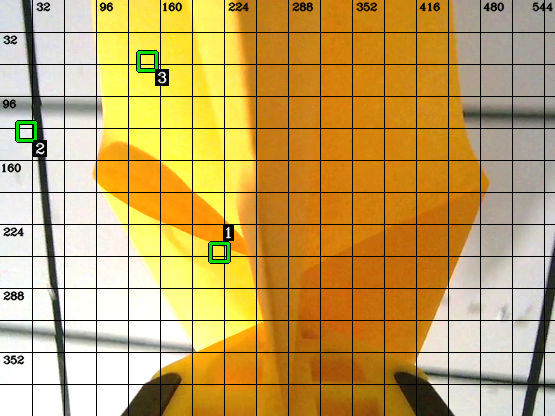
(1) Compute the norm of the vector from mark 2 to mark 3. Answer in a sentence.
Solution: Measured in 3D, the distance from mark 2 to mark 3 is 89 millimetres.
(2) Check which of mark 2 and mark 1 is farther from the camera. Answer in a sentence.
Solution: Of the two, mark 2 and mark 1, the farther is mark 2.
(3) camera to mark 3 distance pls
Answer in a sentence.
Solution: Seen from the camera, mark 3 lies at a depth of 84 millimetres.
